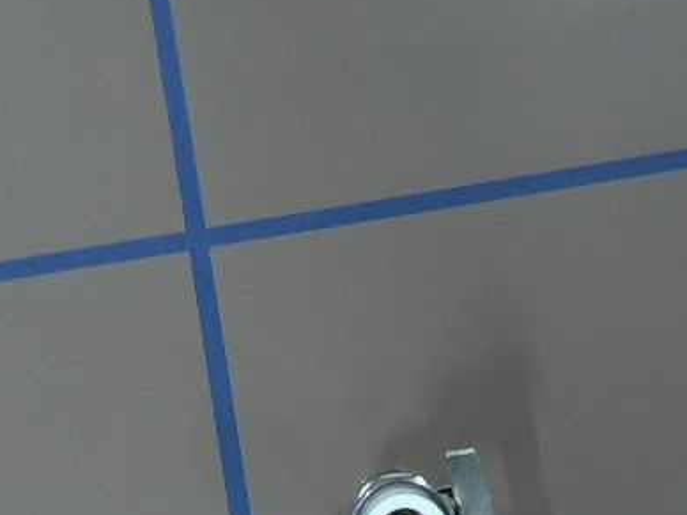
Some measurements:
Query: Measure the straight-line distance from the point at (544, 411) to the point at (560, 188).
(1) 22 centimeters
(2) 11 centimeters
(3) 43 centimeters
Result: (2)
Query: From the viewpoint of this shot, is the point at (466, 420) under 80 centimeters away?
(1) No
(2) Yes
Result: (2)
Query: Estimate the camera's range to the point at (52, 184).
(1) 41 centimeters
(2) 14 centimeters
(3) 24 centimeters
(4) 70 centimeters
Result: (1)
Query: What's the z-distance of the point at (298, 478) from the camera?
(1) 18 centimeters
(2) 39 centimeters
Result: (2)
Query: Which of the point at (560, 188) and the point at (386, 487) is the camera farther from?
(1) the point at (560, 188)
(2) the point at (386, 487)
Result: (1)
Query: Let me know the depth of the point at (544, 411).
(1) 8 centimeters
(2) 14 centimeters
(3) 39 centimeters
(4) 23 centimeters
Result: (3)
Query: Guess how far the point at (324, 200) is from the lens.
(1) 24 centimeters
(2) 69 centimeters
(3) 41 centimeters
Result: (3)
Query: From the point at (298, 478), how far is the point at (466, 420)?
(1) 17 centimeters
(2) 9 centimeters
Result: (2)
